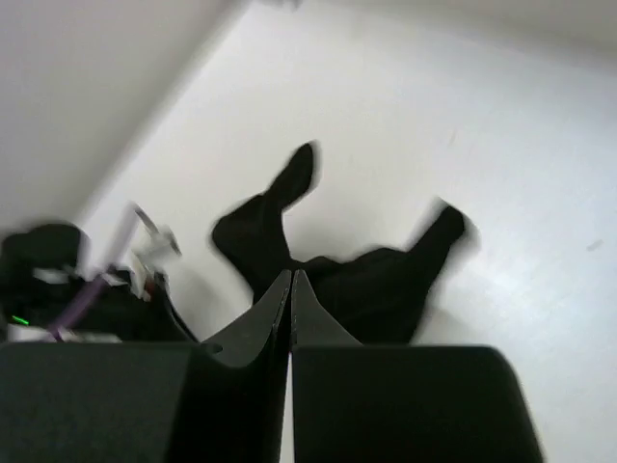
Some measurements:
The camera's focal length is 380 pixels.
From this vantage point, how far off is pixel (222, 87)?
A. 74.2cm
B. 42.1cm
A
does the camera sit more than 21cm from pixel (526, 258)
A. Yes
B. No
A
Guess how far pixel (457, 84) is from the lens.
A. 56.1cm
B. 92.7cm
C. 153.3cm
A
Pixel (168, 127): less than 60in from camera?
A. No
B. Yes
B
